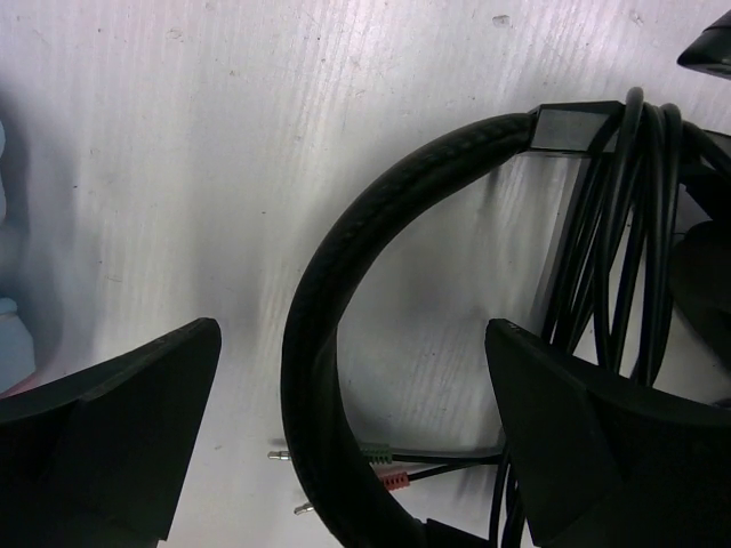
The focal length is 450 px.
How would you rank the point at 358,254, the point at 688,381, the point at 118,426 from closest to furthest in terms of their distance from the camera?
the point at 118,426 → the point at 358,254 → the point at 688,381

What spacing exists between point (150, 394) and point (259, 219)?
0.064 metres

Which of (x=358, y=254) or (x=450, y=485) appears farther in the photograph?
(x=450, y=485)

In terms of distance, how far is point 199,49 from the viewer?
129 mm

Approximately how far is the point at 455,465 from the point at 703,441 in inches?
5.13

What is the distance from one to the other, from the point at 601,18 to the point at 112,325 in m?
0.185

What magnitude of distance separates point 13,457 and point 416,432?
13.1 cm

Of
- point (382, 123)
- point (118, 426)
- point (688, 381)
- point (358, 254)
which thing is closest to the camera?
point (118, 426)

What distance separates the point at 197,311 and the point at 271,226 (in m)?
0.041

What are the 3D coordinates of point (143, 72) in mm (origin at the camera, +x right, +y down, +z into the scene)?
(-67, -62, 131)

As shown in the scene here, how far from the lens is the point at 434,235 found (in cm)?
14.6

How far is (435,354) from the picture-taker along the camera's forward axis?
0.525ft

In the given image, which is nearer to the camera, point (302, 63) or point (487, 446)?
point (302, 63)

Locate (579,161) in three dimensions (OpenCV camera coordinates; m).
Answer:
(0.066, -0.037, 0.138)

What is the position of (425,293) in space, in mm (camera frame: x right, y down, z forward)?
(19, 5, 153)

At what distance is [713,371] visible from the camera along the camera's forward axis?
0.527 ft

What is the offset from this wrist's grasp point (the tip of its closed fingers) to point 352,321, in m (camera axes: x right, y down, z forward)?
(0.000, -0.002, 0.007)

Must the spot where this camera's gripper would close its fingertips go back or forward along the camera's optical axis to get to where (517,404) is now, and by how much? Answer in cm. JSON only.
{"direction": "back", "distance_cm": 3.0}

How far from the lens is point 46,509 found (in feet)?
0.234

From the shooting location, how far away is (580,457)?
0.085 meters

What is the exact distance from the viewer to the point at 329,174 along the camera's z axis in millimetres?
140

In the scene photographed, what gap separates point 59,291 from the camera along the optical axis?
0.154 m

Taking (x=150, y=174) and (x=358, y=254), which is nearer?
(x=358, y=254)

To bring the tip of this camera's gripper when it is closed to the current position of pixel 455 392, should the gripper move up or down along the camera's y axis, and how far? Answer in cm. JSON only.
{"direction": "down", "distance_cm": 2.5}

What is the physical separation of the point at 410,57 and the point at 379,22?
0.013 metres

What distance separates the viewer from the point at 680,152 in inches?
4.17

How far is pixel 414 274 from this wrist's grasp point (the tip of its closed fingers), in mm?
28
